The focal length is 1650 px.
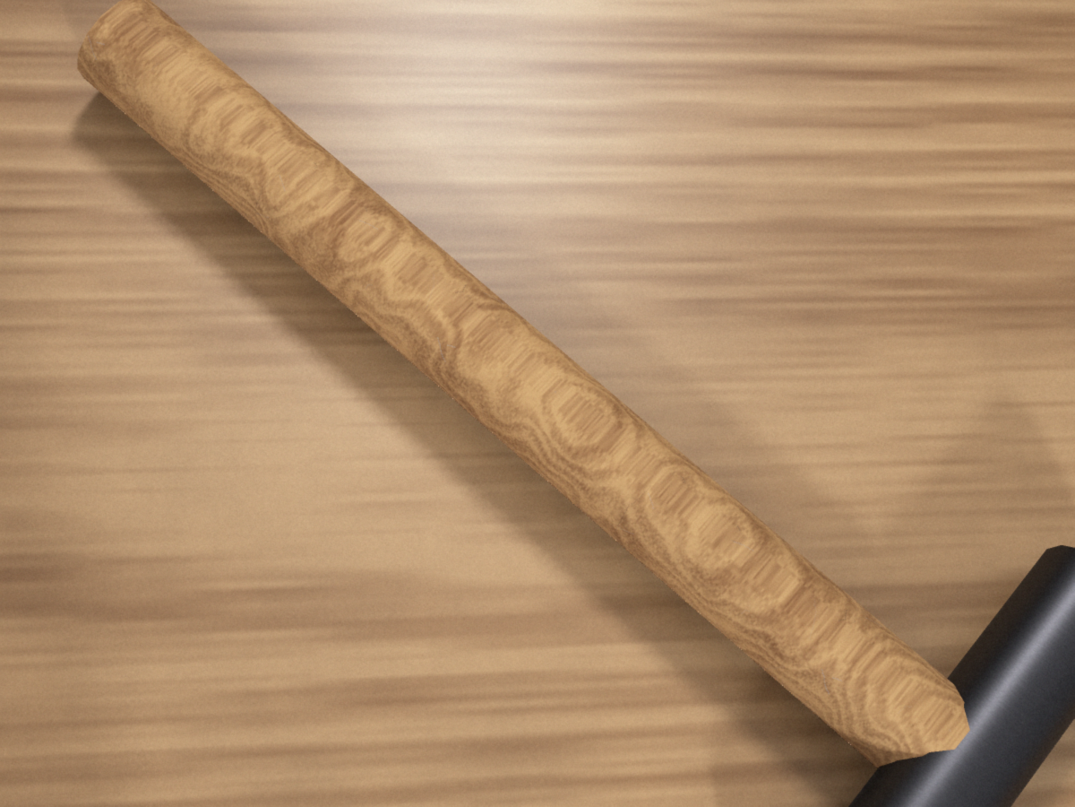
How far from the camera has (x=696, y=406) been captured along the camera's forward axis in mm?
400

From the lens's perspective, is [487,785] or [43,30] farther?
[43,30]

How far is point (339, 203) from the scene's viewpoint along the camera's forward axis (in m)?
0.379

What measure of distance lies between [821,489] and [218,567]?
5.62 inches

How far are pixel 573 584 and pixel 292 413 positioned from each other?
76 mm

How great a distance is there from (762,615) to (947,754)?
0.157 ft

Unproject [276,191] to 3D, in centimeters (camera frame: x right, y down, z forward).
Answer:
(-6.0, -4.9, 38.1)

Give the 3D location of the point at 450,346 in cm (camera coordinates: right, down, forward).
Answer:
(-2.0, -1.3, 37.2)

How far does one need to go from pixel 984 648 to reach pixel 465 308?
13.8cm

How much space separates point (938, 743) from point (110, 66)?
243mm

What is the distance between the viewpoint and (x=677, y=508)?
362mm

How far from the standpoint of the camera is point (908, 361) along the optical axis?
41.2 cm

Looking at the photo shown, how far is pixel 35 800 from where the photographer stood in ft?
1.135

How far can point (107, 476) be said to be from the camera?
1.228 ft

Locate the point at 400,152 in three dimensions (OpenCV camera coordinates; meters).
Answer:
(-0.034, -0.063, 0.416)

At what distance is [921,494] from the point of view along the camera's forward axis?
0.399 metres

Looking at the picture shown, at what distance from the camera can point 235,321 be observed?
39.3 centimetres

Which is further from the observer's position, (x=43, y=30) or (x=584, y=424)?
(x=43, y=30)

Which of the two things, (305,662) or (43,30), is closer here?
(305,662)

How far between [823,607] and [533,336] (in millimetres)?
88

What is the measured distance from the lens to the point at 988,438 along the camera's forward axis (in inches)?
16.01
